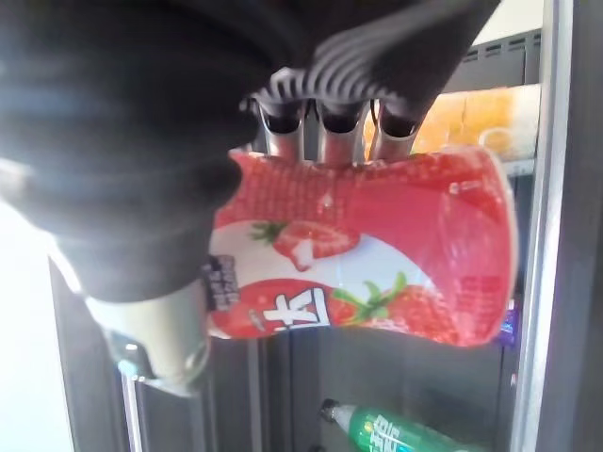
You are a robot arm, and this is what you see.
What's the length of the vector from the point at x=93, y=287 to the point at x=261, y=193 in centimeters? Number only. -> 4.8
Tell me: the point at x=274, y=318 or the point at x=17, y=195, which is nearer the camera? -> point at x=17, y=195
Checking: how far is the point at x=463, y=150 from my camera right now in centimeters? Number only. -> 8.3
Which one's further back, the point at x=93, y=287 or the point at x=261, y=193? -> point at x=261, y=193
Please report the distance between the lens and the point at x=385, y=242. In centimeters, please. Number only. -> 8.1
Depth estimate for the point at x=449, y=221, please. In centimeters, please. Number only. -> 7.8
